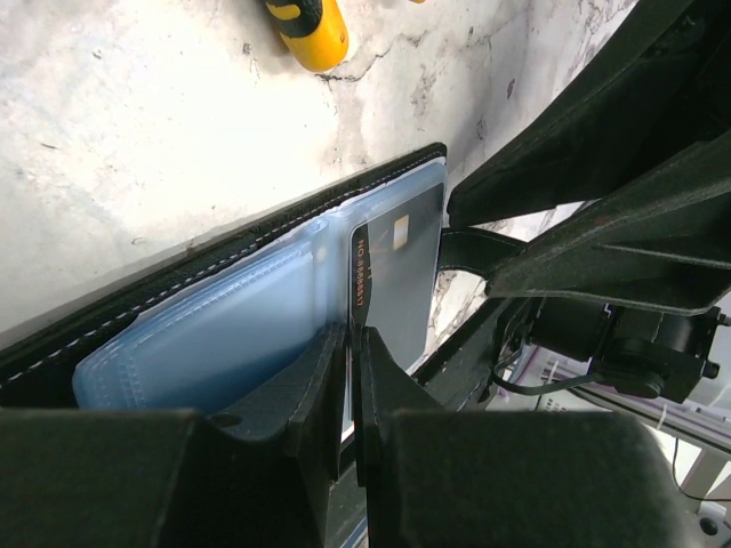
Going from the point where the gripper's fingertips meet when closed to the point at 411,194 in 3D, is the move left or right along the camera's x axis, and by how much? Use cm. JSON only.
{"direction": "right", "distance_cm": 2.2}

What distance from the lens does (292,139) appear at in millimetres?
110

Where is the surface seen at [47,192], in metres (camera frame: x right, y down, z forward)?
(-0.051, -0.014, 0.070)

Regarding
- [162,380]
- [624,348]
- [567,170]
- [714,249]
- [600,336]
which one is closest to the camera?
[162,380]

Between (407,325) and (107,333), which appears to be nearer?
(107,333)

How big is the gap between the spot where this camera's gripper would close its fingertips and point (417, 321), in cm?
5.6

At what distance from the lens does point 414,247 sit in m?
0.173

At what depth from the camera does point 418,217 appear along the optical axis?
0.555 ft

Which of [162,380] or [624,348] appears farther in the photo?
[624,348]

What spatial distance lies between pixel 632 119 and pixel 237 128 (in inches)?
5.57

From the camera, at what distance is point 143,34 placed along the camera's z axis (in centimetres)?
7.4

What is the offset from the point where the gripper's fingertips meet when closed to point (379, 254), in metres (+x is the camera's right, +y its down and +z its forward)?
(0.010, -0.027, 0.001)

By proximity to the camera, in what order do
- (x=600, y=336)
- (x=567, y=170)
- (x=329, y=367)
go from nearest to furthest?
(x=329, y=367)
(x=567, y=170)
(x=600, y=336)

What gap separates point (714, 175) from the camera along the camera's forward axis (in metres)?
0.118

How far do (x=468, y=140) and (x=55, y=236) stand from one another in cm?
16.6

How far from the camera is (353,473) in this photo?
0.731 feet

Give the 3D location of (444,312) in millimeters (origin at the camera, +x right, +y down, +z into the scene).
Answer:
(42, 18, 249)

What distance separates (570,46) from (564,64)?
0.45 inches

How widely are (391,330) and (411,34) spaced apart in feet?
0.340

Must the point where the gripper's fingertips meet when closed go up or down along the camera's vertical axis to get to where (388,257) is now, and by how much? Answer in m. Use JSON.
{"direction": "up", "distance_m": 0.027}

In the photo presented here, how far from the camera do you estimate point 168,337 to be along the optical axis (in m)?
0.090

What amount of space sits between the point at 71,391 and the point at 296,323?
0.057 metres

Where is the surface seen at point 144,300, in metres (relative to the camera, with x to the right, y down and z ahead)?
(-0.044, 0.004, 0.087)

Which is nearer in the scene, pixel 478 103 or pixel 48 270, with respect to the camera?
pixel 48 270

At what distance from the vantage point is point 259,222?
11.0 centimetres

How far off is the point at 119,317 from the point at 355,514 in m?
0.205

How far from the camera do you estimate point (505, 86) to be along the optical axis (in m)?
0.212
